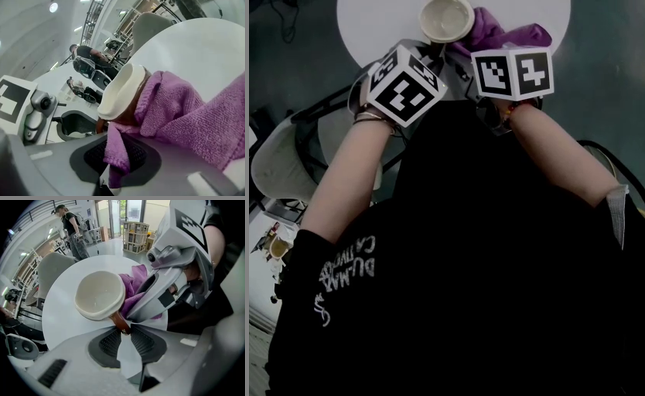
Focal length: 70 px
### What's the camera's distance to the point at (x=97, y=139)? Report lengths in centimetres.
7.9

### How far does the camera sit from the point at (x=81, y=39)? Report lengths in centimetres.
406.2

### How far is the point at (x=81, y=39) located from the point at (x=71, y=116)? Report lengths in centimetres.
669.4

### What depth would a depth sensor at the camera report for the point at (x=137, y=139)? Report lengths in centimetres.
8.5

### I want to know how far the point at (x=55, y=80) is from the camera. Report lengths in centimetres.
248.1

### Give the depth of the point at (x=114, y=39) relative to the camera. Report lengths in centimetres.
382.1

### Give me the depth of the point at (x=71, y=116). Report lengths in centimetres.
10.9

### Let me know the depth of the point at (x=91, y=138). Report lengths in centimetres.
8.2

